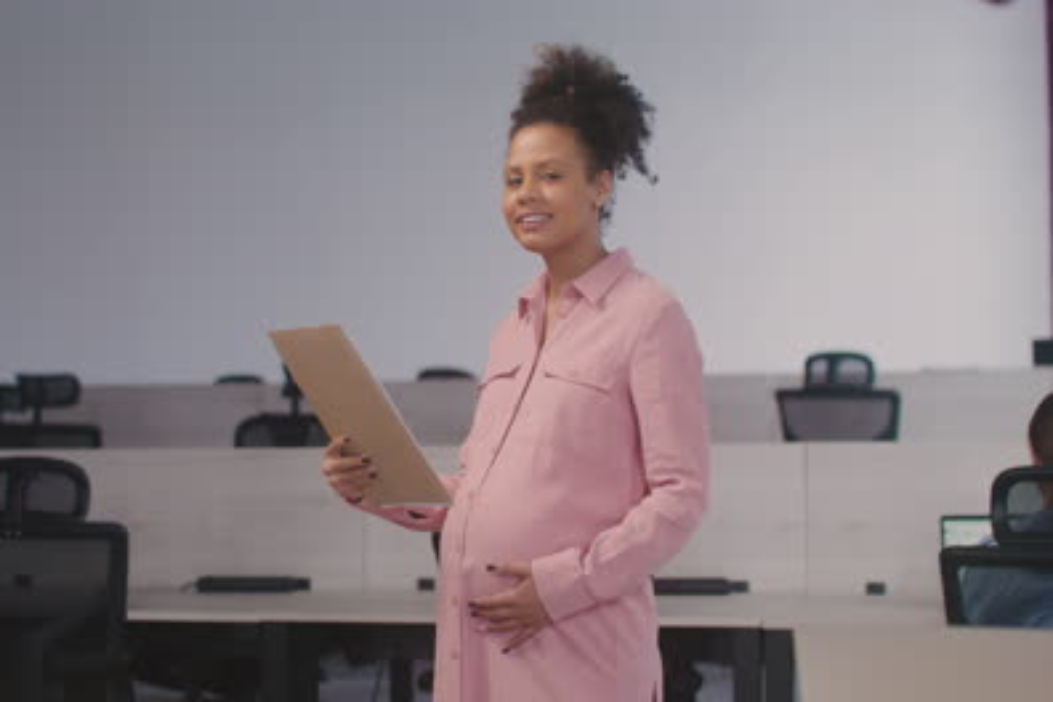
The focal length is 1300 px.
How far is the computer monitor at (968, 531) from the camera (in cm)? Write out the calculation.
Edges: (939, 532), (991, 528)
Real span ≈ 12.3 cm
Span in pixels = sqrt((991 - 939)^2 + (532 - 528)^2) = 52 px
Depth = focal length * real span / span in pixels = 1300 * 12.3 / 52 = 307.5 cm
